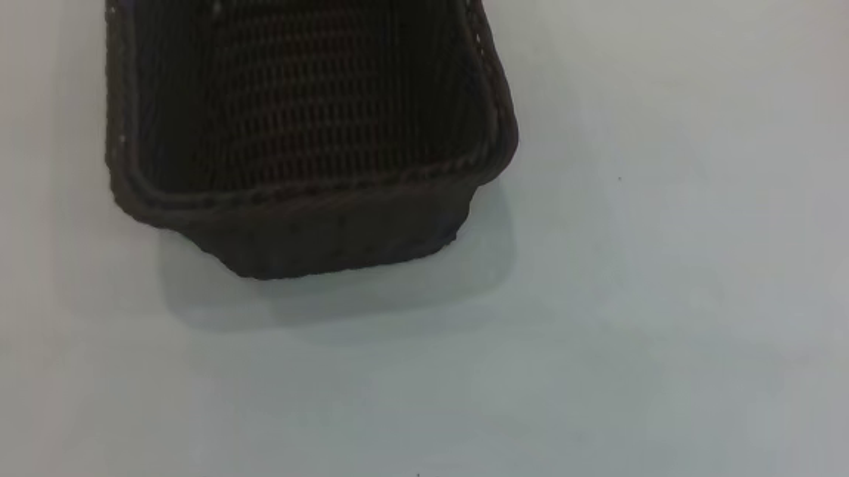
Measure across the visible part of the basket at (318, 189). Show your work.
Real size ≈ 20.1 cm
Edges: (107, 139), (517, 139)
Apparent size = 517 − 107 = 410 px
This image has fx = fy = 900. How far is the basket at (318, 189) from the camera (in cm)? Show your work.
Distance from the camera = focal length × real size / apparent size = 900 × 20.1 / 410 = 44.1 cm
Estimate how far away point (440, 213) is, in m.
0.472
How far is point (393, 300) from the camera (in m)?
0.517
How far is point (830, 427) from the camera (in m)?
0.484
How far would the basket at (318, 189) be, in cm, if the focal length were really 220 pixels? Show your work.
Distance from the camera = focal length × real size / apparent size = 220 × 20.1 / 410 = 10.8 cm
